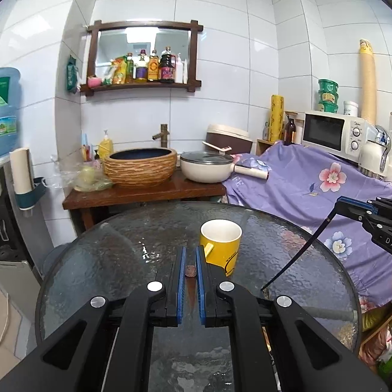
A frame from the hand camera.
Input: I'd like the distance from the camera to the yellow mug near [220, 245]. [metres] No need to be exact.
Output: Approximately 0.33 m
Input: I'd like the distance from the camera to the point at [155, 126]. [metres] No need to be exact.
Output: Approximately 1.13 m
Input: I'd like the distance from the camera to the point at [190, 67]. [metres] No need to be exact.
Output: Approximately 1.00 m
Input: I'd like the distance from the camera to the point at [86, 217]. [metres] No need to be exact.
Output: Approximately 0.76 m
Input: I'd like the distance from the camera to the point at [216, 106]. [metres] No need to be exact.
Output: Approximately 1.19 m
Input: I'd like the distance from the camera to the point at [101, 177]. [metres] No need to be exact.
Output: Approximately 0.82 m
